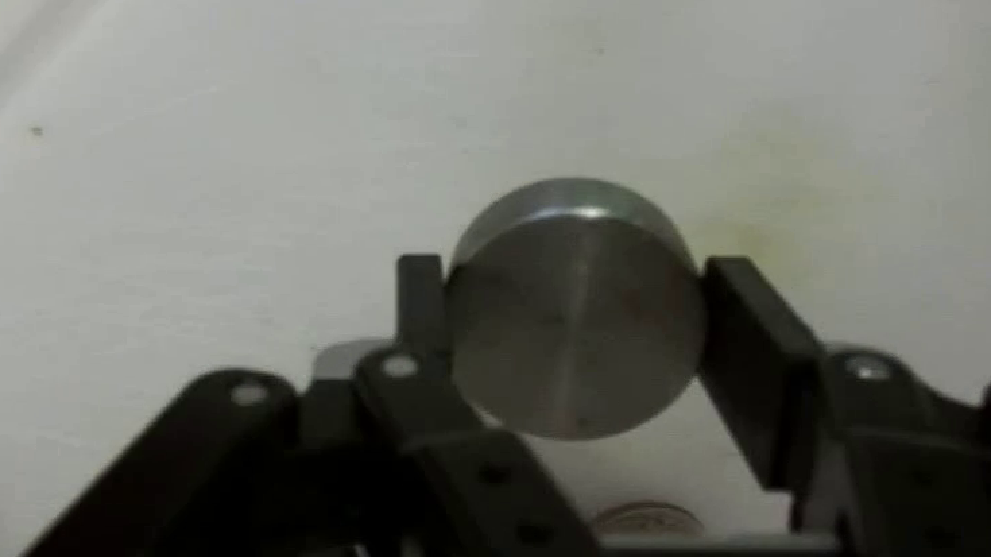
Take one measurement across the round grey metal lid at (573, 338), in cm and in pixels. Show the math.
Actual span ≈ 4.4 cm
Edges: (573, 178), (573, 440)
Span in the image = 440 − 178 = 262 px
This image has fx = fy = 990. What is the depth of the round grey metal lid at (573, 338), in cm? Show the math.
Distance from the camera = focal length × actual span ÷ span in the image = 990 × 4.4 ÷ 262 = 16.6 cm
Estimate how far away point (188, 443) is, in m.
0.11
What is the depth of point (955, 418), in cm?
12.2
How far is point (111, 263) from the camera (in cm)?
23.9
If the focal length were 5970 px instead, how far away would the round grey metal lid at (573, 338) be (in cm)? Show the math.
Distance from the camera = focal length × actual span ÷ span in the image = 5970 × 4.4 ÷ 262 = 100.3 cm
